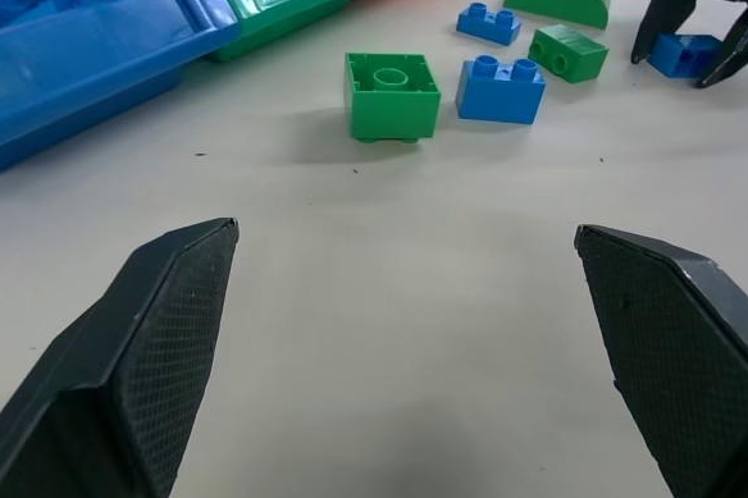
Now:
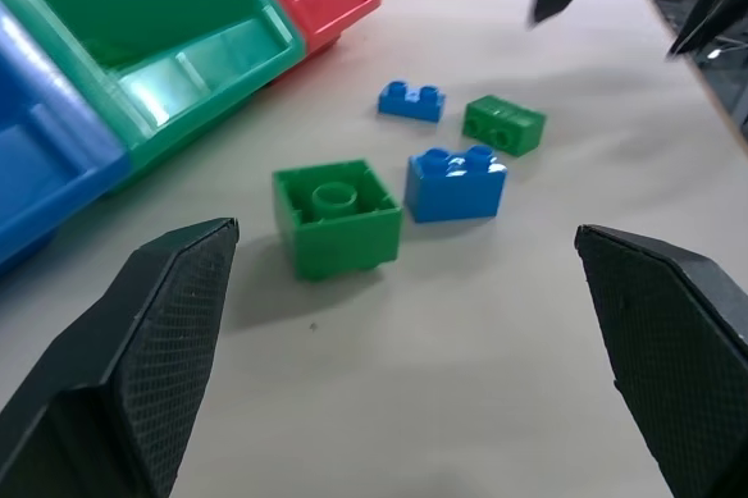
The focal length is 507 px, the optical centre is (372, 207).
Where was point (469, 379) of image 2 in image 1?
[462, 224]
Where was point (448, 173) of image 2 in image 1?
[494, 77]
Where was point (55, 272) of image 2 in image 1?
[178, 105]
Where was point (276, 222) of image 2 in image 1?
[342, 96]
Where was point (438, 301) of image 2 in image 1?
[458, 173]
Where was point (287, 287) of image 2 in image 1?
[342, 143]
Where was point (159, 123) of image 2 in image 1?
[266, 3]
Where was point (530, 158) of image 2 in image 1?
[584, 86]
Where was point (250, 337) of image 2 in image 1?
[306, 169]
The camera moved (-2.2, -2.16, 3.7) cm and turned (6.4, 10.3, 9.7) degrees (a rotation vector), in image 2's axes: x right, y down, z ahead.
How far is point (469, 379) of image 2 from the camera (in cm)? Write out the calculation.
In image 1: (462, 224)
Lens distortion: small
Without the rotation = (462, 224) rotated by (-6.4, -10.3, -9.7) degrees = (377, 273)
Disparity in y = 273 - 379 = -106 px
Pixels from centre = 273 - 207 = 66 px
Depth = (focal length * move down - pixels from centre * move ahead) / disparity = (507 * (-2.16) - 66 * 3.7) / (-106) = (-1095.12 - 244.2) / (-106) = -1339.32 / (-106) = 12.6 cm
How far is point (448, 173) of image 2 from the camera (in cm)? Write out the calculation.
In image 1: (494, 77)
Lens distortion: small
Without the rotation = (494, 77) rotated by (-6.4, -10.3, -9.7) degrees = (382, 128)
Disparity in x = 382 - 448 = -66 px
Pixels from centre = 382 - 372 = 10 px
Depth = (focal length * move right - pixels from centre * move ahead) / disparity = (507 * (-2.2) - 10 * 3.7) / (-66) = (-1115.4 - 37) / (-66) = -1152.4 / (-66) = 17.5 cm
